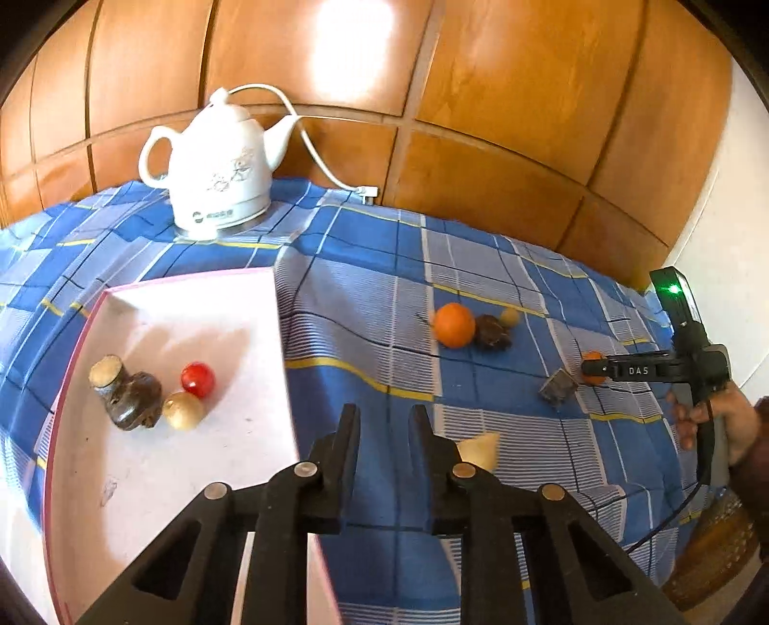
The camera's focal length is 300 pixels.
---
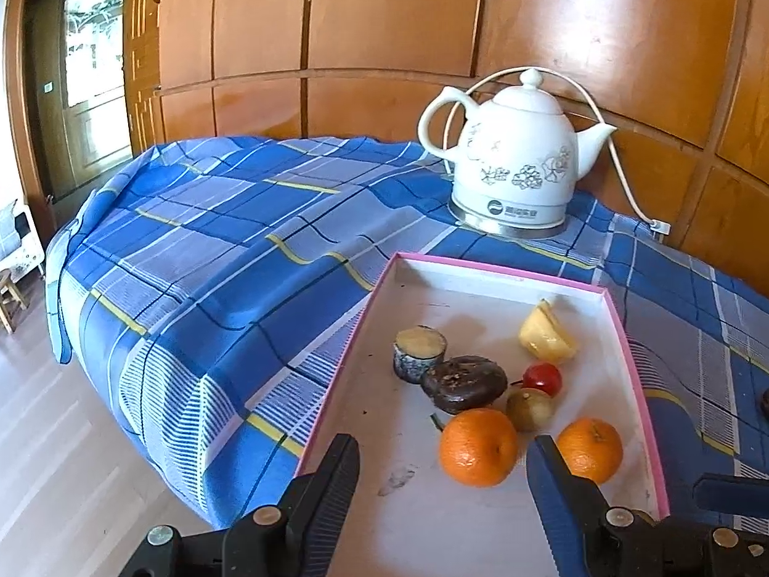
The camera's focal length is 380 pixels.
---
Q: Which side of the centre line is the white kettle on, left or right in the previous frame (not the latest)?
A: Left
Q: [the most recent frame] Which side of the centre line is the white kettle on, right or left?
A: Right
